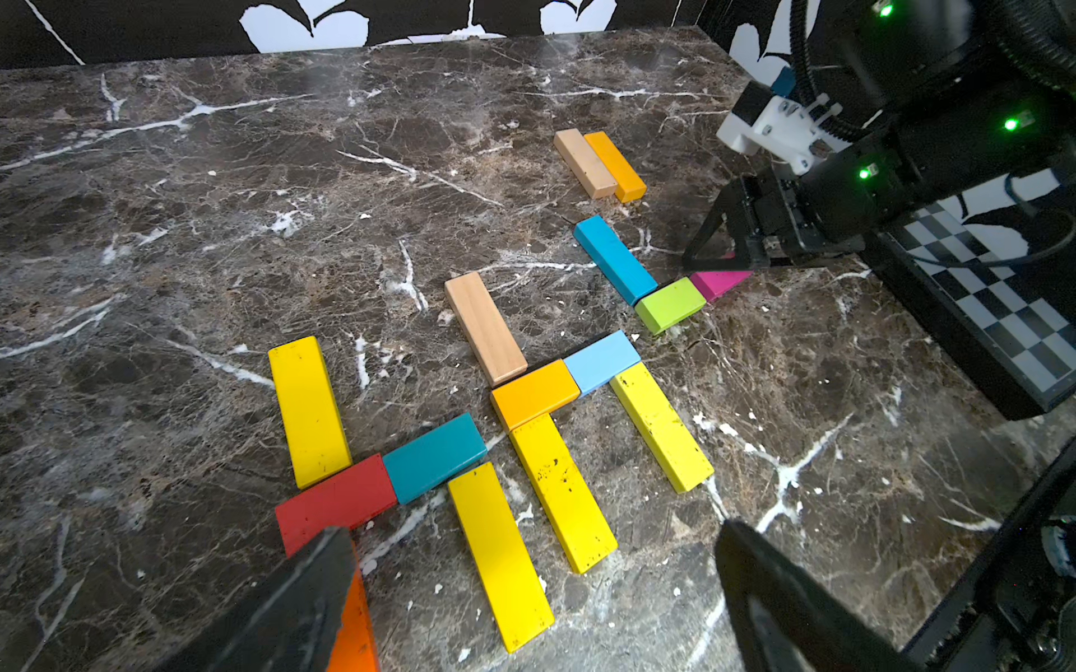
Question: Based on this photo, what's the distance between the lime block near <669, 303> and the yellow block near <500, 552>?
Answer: 23.1 centimeters

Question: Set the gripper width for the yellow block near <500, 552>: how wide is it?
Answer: 3.0 centimeters

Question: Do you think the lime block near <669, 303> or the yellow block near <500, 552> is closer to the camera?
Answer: the yellow block

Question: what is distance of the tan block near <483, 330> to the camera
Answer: 29.0 centimeters

